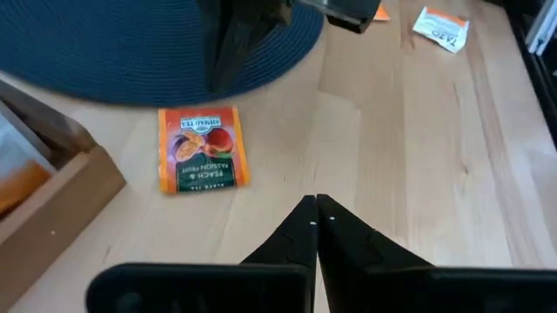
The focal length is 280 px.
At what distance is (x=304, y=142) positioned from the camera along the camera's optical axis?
24.8cm

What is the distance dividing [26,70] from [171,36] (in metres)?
0.120

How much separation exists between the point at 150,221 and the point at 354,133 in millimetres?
186

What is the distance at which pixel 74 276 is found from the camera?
167 millimetres

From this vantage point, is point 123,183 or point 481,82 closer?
point 123,183

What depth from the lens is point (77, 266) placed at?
0.169m

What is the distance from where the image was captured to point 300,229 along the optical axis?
2.92 inches

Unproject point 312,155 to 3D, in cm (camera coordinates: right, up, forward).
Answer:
(2.7, 0.4, 24.3)

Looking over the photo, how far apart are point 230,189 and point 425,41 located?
324mm

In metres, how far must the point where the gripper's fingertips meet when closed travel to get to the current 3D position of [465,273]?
0.076

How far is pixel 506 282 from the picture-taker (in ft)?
0.114

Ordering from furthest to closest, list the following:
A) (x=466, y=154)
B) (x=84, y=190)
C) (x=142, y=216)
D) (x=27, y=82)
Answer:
(x=466, y=154) > (x=27, y=82) > (x=142, y=216) > (x=84, y=190)

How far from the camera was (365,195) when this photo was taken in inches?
9.22

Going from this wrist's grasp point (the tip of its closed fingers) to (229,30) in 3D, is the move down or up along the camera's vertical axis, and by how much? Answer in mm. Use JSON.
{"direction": "up", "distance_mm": 106}

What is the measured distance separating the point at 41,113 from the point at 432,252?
27.7cm

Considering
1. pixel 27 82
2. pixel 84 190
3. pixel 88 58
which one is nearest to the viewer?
pixel 84 190

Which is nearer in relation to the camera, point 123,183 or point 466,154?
point 123,183

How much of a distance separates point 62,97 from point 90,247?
12.5 centimetres

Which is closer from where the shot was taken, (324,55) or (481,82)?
(324,55)

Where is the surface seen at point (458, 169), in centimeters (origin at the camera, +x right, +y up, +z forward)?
(17.0, -0.9, 26.9)

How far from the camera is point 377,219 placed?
22.6 cm

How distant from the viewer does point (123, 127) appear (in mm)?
220

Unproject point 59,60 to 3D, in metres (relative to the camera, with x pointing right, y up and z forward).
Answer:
(-0.186, 0.083, 0.234)

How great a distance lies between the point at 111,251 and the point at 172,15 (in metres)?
0.236

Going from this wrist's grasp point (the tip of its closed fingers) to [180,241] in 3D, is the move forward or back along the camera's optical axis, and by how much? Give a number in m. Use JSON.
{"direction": "forward", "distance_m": 0.079}

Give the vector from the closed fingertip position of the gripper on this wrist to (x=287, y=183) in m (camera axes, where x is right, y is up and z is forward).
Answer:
(-0.005, 0.000, 0.116)

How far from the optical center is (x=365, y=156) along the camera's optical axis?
0.834ft
